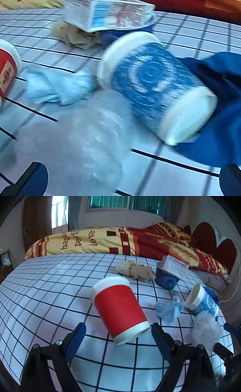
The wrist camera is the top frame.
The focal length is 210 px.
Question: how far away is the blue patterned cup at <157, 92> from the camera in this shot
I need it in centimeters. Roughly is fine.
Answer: 14

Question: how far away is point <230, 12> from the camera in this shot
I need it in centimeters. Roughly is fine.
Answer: 36

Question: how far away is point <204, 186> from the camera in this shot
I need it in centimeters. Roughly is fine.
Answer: 13

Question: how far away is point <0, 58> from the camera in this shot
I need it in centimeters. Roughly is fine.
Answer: 20

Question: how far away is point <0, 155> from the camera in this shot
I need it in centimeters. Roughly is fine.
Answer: 17

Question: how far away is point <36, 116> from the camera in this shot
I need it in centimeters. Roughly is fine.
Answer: 21

